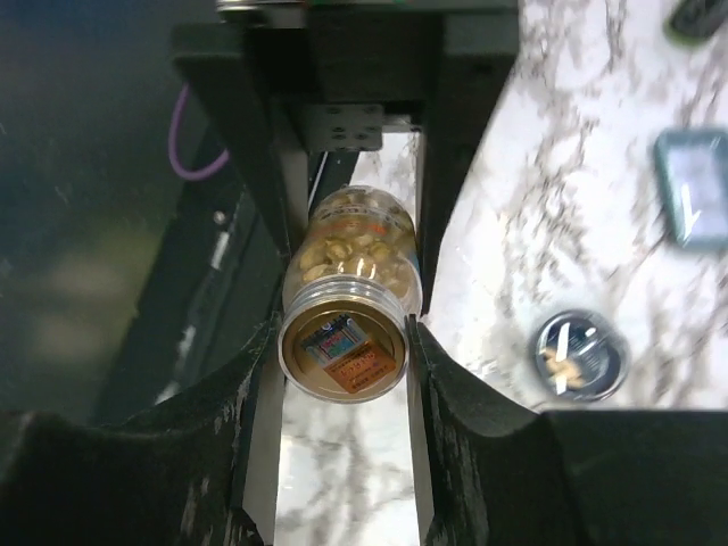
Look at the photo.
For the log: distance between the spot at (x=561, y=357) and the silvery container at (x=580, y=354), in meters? 0.016m
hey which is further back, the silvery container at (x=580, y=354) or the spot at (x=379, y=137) The silvery container at (x=580, y=354)
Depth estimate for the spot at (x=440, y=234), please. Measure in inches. 6.9in
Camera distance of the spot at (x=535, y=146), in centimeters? 43.5cm
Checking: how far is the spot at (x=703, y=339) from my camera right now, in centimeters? 37.7cm
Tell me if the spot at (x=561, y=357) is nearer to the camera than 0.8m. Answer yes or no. Yes
